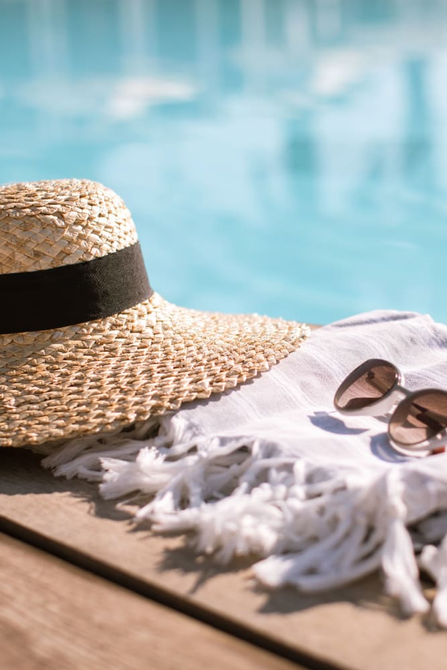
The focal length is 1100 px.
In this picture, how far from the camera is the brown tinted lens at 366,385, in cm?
86.3 cm
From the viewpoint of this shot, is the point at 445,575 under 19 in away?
nope
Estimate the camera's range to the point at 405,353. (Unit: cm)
99.6 cm
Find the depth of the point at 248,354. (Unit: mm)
940 mm
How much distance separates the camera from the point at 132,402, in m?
0.854 m
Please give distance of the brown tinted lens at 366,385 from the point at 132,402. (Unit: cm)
18.4 cm
